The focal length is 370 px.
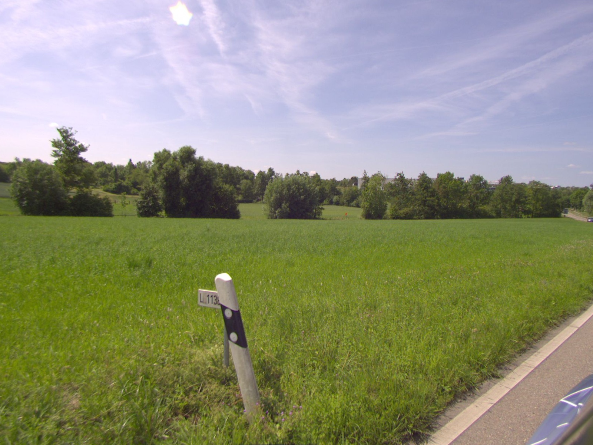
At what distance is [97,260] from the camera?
330 inches

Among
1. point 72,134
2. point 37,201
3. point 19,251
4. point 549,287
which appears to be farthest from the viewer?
point 72,134

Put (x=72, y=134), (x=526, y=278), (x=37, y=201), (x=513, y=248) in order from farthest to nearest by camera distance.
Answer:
(x=72, y=134) → (x=37, y=201) → (x=513, y=248) → (x=526, y=278)

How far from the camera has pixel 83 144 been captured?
58.0 m

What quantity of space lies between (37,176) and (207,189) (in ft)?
88.5

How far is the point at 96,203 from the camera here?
5947cm

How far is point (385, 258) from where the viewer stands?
1082 centimetres

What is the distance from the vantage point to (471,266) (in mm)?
10079

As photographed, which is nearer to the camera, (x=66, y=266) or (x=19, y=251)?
(x=66, y=266)

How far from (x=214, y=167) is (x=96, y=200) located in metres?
21.6

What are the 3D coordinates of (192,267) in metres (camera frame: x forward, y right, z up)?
(7.85, -2.26, -0.93)

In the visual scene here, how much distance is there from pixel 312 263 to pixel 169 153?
65.5 metres

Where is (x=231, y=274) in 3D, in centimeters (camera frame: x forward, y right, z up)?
(750, -135, -103)

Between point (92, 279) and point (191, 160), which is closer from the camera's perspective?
point (92, 279)

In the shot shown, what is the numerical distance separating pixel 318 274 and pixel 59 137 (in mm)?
64087

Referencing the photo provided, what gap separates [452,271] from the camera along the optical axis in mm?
9528

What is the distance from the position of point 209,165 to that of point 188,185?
5.85 meters

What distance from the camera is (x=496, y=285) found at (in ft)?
23.3

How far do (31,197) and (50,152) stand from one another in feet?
27.8

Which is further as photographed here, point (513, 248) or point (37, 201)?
point (37, 201)

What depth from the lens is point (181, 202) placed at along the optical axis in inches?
2809

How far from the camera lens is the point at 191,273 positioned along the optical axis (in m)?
7.30

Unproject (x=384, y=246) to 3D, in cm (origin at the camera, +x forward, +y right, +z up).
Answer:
(1371, 321, -85)
